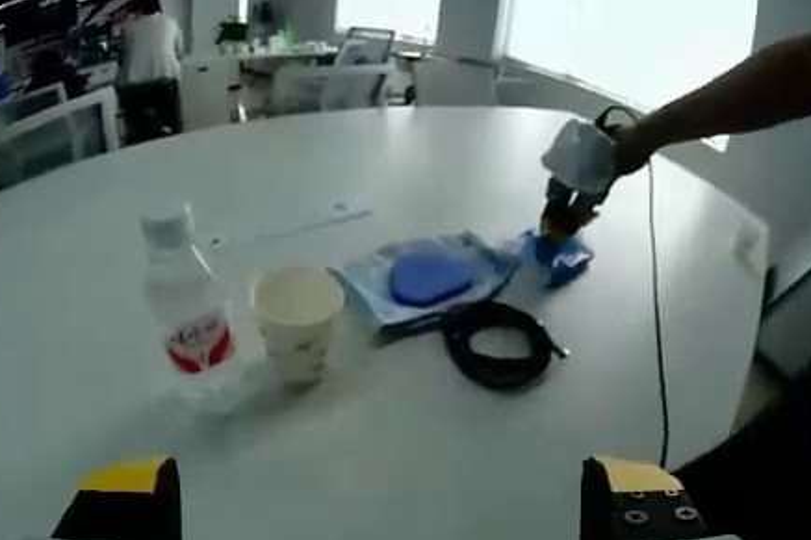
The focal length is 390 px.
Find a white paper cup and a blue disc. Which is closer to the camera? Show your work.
White paper cup: pixel (296, 299), depth ≈ 31.1 cm
Blue disc: pixel (424, 279), depth ≈ 42.1 cm
Comparison: 31.1 < 42.1
Closer: white paper cup
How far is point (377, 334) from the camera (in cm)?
37.3
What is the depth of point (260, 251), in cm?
46.6
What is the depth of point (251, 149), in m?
0.726
